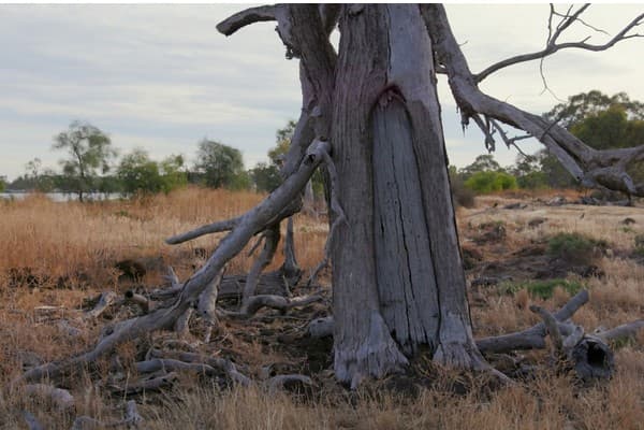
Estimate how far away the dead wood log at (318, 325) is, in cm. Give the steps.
Edge pixels: (306, 327), (334, 327)
True span ≈ 26.2 cm
Apparent span = 334 − 306 = 28 px
Focal length ≈ 660 px
Distance from the camera = focal length × true span ÷ apparent span = 660 × 26.2 ÷ 28 = 617.6 cm
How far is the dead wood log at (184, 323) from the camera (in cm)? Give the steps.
Edge pixels: (189, 307), (184, 336)
True span ≈ 26.8 cm
Apparent span = √((189 − 184)² + (336 − 307)²) = 29 px
Distance from the camera = focal length × true span ÷ apparent span = 660 × 26.8 ÷ 29 = 609.9 cm
